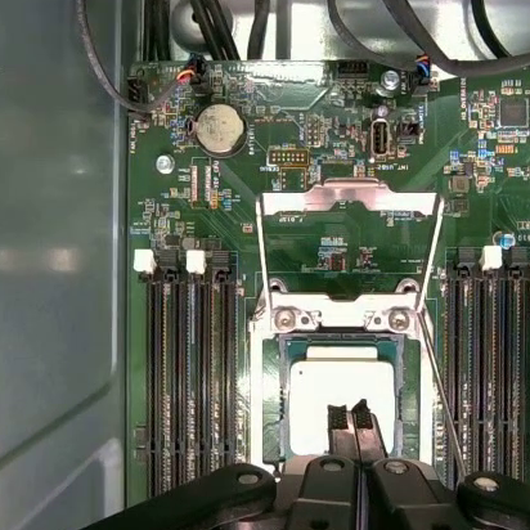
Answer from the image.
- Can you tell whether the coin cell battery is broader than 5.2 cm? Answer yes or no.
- No
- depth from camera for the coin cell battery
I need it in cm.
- About 20.7 cm
